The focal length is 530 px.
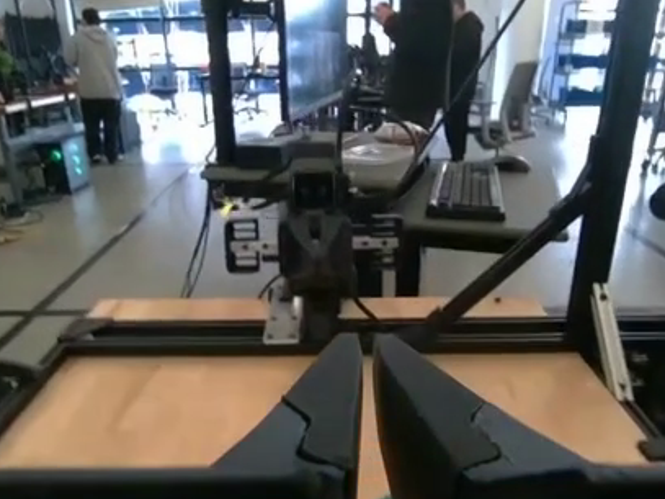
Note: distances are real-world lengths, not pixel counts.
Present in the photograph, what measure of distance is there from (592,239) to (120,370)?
25.76 inches

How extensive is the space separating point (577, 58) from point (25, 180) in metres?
4.992

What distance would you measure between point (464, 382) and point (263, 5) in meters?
0.888

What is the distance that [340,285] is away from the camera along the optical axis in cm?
70.8

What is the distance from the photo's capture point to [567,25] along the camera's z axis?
15.653 feet

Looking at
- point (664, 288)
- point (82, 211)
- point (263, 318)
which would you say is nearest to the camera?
point (263, 318)

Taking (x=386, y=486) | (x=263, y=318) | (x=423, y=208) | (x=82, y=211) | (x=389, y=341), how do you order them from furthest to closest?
(x=82, y=211), (x=423, y=208), (x=263, y=318), (x=386, y=486), (x=389, y=341)

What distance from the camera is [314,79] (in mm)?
1317

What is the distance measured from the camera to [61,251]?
3.561m

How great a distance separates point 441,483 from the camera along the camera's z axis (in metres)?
0.066

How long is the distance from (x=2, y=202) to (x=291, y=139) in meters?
3.899

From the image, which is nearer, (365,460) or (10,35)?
(365,460)

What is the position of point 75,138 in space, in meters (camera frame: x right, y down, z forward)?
(-2.341, -1.011, 4.798)

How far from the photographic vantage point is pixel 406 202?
1209mm

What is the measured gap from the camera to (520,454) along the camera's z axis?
60 mm

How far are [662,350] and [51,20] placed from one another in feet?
17.687

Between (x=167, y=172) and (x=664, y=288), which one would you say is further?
(x=167, y=172)

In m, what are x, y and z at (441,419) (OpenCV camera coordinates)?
(0.015, 0.023, 0.070)

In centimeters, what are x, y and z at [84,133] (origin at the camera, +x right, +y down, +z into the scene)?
(-231.3, -107.8, 490.1)

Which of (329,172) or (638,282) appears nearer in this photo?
(329,172)

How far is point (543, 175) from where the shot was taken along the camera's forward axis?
1444mm

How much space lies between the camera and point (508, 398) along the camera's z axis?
64.8 cm

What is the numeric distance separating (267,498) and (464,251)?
3.858 ft
